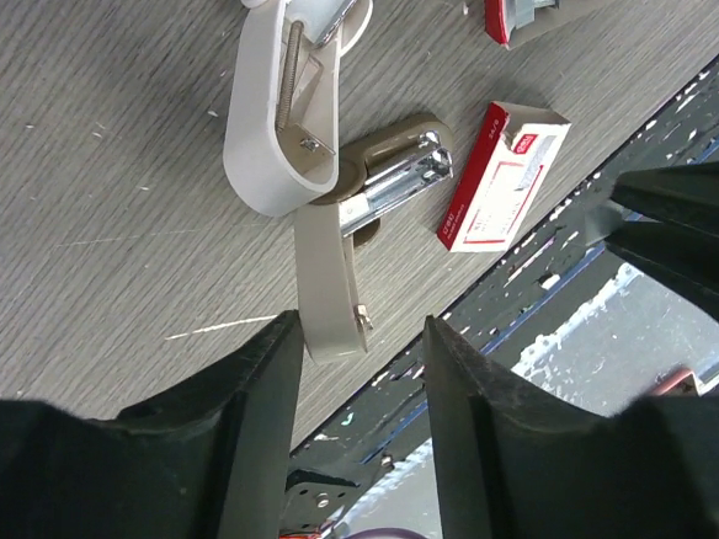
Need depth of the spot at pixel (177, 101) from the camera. 15.0 cm or so.
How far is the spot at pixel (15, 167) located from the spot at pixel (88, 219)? Somewhere around 2.6 cm.
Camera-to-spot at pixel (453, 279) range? Depth: 26.5 cm.
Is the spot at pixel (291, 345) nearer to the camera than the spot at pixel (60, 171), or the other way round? Closer: the spot at pixel (291, 345)
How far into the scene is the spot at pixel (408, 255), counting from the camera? About 23.7 cm.
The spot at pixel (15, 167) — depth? Close to 14.3 cm.
